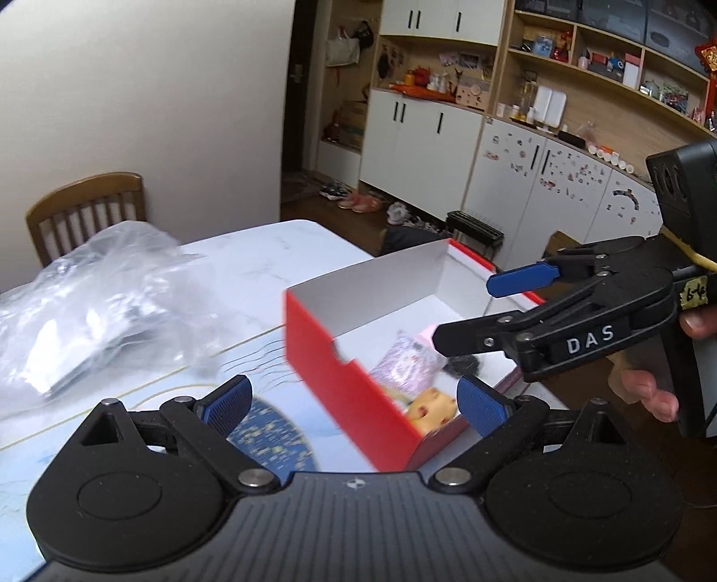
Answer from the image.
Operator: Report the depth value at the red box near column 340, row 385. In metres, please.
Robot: Roughly 0.311 metres from the viewpoint.
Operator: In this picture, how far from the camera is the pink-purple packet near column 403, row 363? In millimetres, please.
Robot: About 371 millimetres.
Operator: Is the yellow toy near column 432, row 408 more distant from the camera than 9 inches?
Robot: yes
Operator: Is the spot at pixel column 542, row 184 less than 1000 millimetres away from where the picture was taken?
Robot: no
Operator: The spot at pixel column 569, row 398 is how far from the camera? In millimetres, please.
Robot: 1329 millimetres.
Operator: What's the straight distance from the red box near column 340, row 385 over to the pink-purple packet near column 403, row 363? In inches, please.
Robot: roughly 3.6 inches
